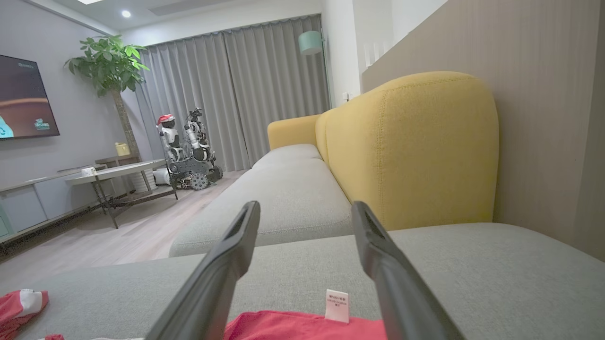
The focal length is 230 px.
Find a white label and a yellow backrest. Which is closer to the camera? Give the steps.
White label: at (337, 298), depth ≈ 25.3 cm
Yellow backrest: at (410, 136), depth ≈ 51.6 cm
Compare the depths: 25.3 < 51.6
Closer: white label
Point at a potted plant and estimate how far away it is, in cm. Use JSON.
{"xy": [110, 65], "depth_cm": 267.9}
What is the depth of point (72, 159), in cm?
242.0
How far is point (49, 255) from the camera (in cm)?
152.4
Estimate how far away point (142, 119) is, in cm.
358.1
